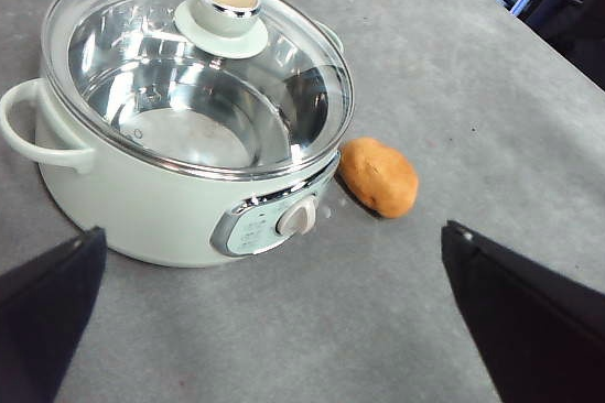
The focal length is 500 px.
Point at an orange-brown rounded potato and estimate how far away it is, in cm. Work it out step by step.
Pixel: (380, 176)
Opposite edges: (347, 143), (412, 207)
Size in pixels = √((412 - 347)² + (207 - 143)²) = 91 px
Physical size ≈ 9.2 cm
Distance = focal length × physical size / size in pixels = 500 × 9.2 / 91 = 50.5 cm
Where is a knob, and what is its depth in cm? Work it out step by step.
Pixel: (296, 220)
Opposite edges: (279, 232), (316, 207)
Size in pixels = √((316 - 279)² + (232 - 207)²) = 45 px
Physical size ≈ 3.3 cm
Distance = focal length × physical size / size in pixels = 500 × 3.3 / 45 = 36.7 cm
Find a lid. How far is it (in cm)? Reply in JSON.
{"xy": [138, 44], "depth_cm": 44.3}
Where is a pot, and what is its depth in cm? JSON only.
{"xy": [192, 97], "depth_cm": 50.5}
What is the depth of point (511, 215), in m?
0.59
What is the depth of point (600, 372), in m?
0.08
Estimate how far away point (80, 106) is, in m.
0.32
